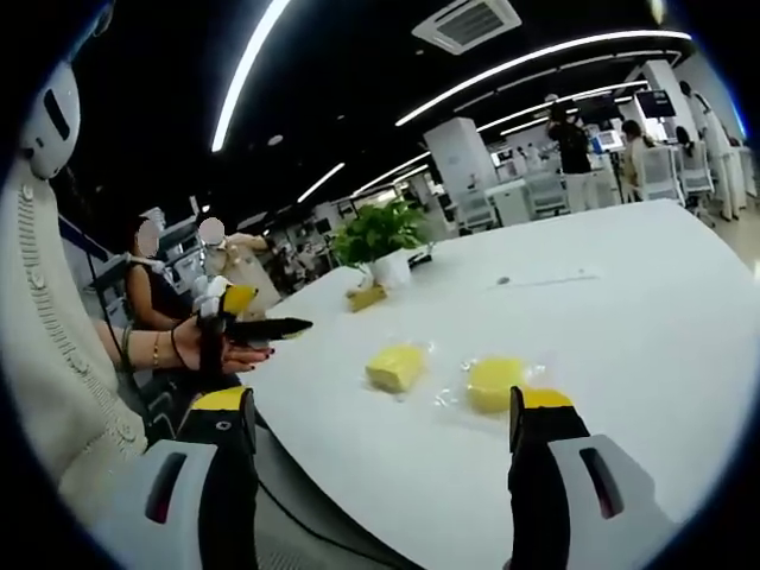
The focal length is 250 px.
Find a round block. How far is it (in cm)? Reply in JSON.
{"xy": [498, 382], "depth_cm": 27.0}
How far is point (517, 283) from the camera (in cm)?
55.5
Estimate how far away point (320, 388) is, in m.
0.500
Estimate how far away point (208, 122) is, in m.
1.858
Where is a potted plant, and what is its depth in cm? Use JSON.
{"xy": [378, 239], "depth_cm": 83.4}
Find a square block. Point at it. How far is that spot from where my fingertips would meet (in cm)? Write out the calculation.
Where the fingertips would meet: at (402, 383), depth ≈ 12.8 cm
Square block: at (394, 367), depth ≈ 40.2 cm
Ahead = object depth - fingertip depth = 40.2 - 12.8 = 27.4 cm
Right of the fingertips ≈ 1.1 cm
Down from the fingertips ≈ 8.9 cm
Straight-line distance = √(ahead² + right² + down²) = √(27.4² + 1.1² + 8.9²) = 28.8 cm
